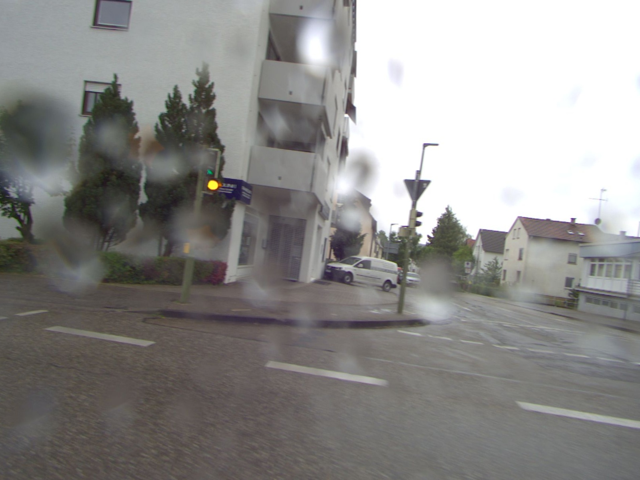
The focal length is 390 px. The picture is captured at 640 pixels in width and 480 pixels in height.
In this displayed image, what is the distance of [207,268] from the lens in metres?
10.8

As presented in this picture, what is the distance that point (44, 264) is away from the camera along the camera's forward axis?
8793 millimetres

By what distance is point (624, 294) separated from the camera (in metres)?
28.2

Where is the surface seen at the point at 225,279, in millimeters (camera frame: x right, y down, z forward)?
(-2872, 1151, 11964)

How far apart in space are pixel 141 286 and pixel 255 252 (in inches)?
285

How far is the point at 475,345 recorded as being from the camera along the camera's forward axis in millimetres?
8292

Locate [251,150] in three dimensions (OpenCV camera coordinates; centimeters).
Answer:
(-225, -281, 1303)

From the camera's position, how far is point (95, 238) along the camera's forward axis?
31.2ft

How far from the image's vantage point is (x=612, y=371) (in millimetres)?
7055

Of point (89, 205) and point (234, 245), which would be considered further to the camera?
point (234, 245)

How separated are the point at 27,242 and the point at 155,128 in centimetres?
458

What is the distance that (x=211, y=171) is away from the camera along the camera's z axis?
7.85m

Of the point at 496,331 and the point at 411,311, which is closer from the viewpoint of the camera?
the point at 496,331

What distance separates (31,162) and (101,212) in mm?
2007

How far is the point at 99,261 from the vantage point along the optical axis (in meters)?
8.84

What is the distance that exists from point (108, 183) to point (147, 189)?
1.25 meters

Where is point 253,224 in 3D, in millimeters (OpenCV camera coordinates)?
(-2770, -629, 16448)

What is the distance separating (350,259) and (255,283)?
1300 cm

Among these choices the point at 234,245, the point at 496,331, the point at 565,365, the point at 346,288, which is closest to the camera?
the point at 565,365

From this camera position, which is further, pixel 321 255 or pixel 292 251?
pixel 321 255

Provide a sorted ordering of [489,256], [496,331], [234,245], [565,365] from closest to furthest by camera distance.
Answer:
[565,365]
[496,331]
[234,245]
[489,256]

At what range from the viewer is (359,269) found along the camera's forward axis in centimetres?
2278

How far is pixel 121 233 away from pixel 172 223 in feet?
3.81
